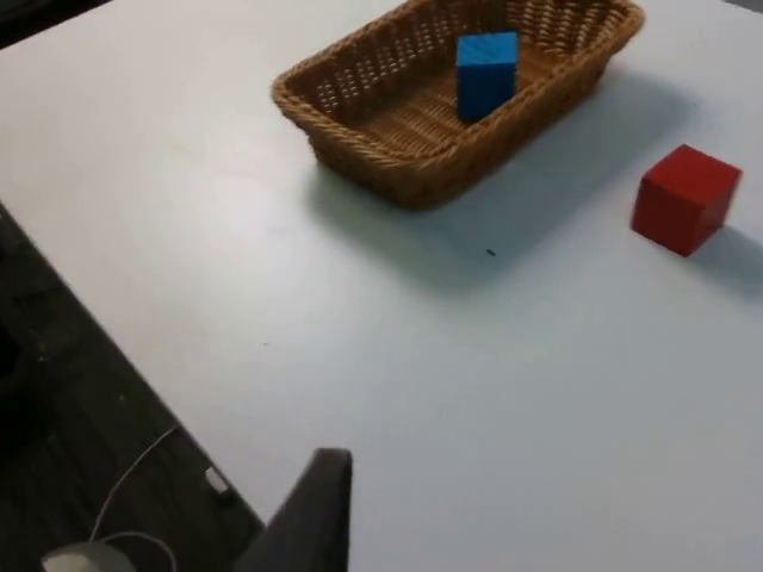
- If the column index for the blue cube seen at column 488, row 74 were accidentally copied from the red cube seen at column 686, row 198, would it be too large or too small, with columns numbered left to right?
- too large
- Filling the blank in 'the blue cube seen at column 488, row 74 is to the ___ of the red cube seen at column 686, row 198', which word makes it false, right or left?
- right
